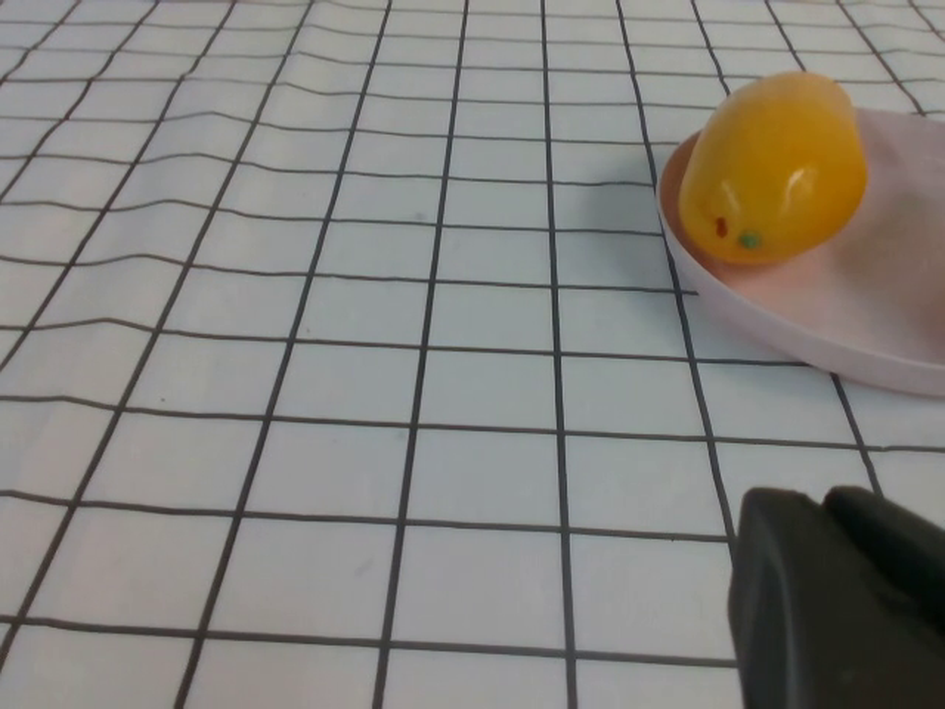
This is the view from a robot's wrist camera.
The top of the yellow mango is 63 millimeters above the work surface.
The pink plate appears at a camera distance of 329 millimeters.
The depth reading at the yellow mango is 302 millimeters.
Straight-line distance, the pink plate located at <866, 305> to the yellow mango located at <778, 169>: 66 millimeters.
